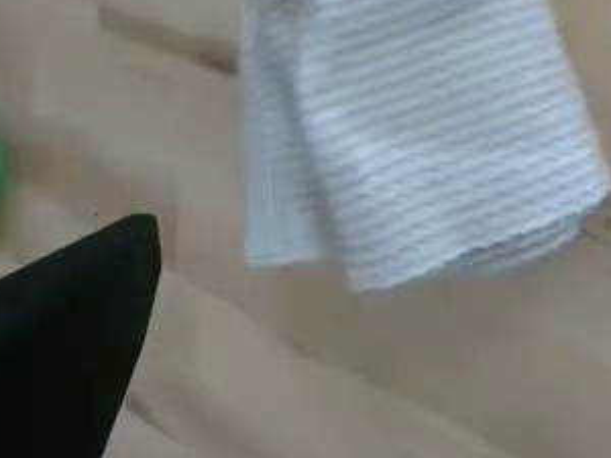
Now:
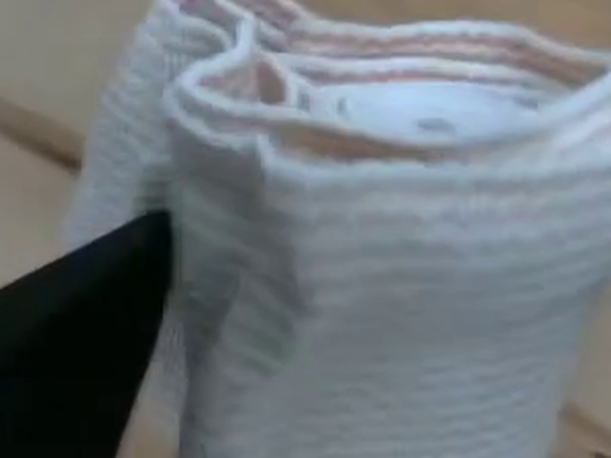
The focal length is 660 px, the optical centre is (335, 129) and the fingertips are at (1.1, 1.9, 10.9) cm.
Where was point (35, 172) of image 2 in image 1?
[216, 81]
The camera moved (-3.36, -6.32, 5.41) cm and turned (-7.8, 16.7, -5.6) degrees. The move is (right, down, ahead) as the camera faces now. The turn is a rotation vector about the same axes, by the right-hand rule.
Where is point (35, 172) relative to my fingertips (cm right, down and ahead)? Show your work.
Match in image 1: (216, 81)
Lens distortion: small
Corrected for the turn = (216, 81) rotated by (7.8, -16.7, 5.6) degrees = (6, -44)
Disparity in y = -44 - 172 = -216 px
Pixels from centre = -44 - 129 = -173 px
Depth = (focal length * move down - pixels from centre * move ahead) / disparity = (660 * (-6.32) - (-173) * 5.41) / (-216) = (-4171.2 - (-935.93)) / (-216) = -3235.27 / (-216) = 15.0 cm
Right of the camera = (x - centre x) * depth / focal length = (35 - 335) * 15.0 / 660 = -6.8 cm
Down from the camera = (y - centre y) * depth / focal length = (172 - 129) * 15.0 / 660 = 1.0 cm
Offset = (right, down, depth) - fingertips = (-6.8, 1.0, 15.0) - (1.1, 1.9, 10.9) = (-7.9, -0.9, 4.1) cm
Between the fingers? no
